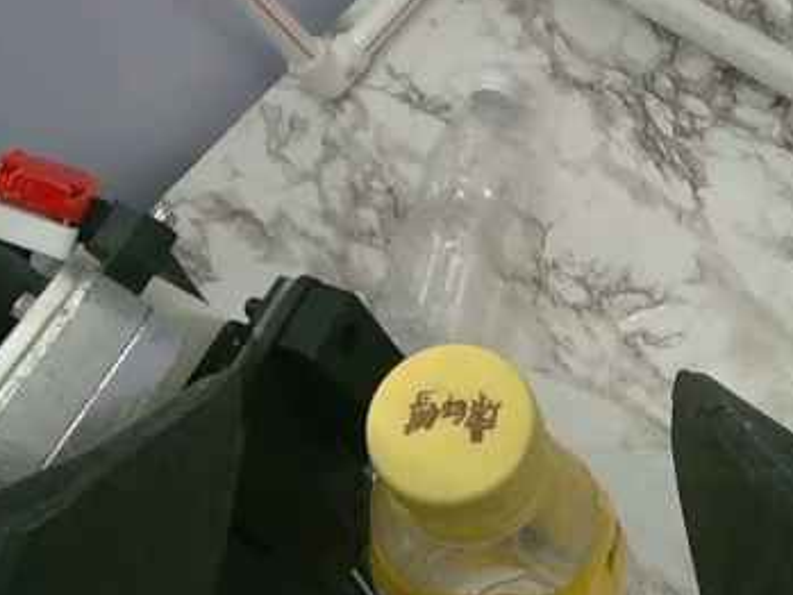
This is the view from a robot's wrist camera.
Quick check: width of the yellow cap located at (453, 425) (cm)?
2.8 cm
